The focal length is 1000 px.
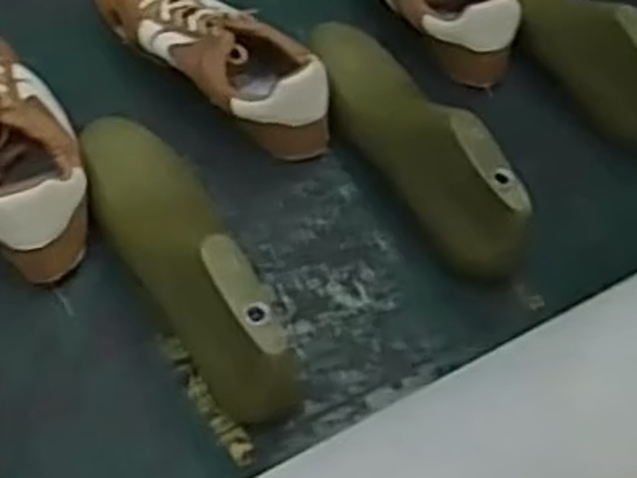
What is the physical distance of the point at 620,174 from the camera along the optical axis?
3.073 ft

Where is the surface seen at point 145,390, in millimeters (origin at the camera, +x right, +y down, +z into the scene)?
(-119, 101, 689)

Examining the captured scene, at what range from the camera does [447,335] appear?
778mm

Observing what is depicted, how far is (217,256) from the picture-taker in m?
0.659

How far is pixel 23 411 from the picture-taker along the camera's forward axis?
2.220ft

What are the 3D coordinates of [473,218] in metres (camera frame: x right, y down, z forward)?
(0.114, -0.018, 0.772)

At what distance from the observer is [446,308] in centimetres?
78.9

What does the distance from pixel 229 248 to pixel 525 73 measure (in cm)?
39.2

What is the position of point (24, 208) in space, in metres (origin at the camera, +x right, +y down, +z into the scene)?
(-0.204, -0.021, 0.680)

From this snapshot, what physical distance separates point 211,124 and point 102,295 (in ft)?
0.641

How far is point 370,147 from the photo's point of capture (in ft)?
2.729

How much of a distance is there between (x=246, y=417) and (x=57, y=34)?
41.6 cm

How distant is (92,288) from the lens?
737 mm

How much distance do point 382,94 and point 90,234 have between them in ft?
0.854

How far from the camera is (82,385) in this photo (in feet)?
2.259

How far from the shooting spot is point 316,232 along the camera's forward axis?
806 millimetres

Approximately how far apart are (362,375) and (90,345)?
0.193m

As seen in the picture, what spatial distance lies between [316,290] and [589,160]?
310mm
